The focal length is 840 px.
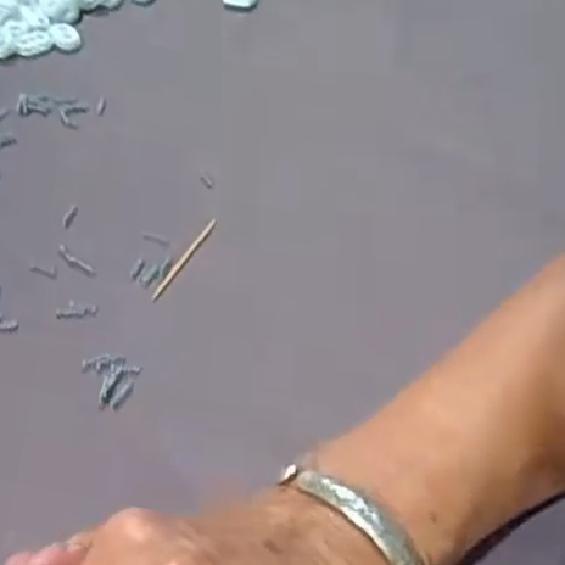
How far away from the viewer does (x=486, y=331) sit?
11.48 inches

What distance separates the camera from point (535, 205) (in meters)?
0.61

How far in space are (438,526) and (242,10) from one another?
39.5 centimetres

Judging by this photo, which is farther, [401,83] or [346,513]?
[401,83]

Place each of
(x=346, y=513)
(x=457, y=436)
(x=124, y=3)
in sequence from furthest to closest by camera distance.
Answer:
(x=124, y=3), (x=457, y=436), (x=346, y=513)

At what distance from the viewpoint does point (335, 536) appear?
0.22m

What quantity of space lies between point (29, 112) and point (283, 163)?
0.19m

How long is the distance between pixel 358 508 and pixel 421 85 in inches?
14.94

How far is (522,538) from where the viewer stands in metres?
0.28

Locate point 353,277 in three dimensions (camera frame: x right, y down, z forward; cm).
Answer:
(4.9, -0.4, 57.5)

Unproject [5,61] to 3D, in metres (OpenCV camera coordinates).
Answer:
(-0.156, -0.125, 0.474)

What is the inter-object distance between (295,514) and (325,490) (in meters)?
0.01

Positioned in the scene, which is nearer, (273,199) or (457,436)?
(457,436)

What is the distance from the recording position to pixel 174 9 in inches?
21.25

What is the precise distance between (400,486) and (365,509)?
0.02 m

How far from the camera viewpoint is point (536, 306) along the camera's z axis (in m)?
0.29

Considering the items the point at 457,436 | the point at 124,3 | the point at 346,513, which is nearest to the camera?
the point at 346,513

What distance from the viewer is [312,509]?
0.23 metres

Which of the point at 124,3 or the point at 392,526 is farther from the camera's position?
the point at 124,3

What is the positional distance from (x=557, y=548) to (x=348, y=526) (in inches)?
3.71

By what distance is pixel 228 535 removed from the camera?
0.664 ft

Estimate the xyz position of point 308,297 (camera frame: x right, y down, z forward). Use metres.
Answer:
(0.018, 0.010, 0.572)

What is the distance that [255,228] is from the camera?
0.56m
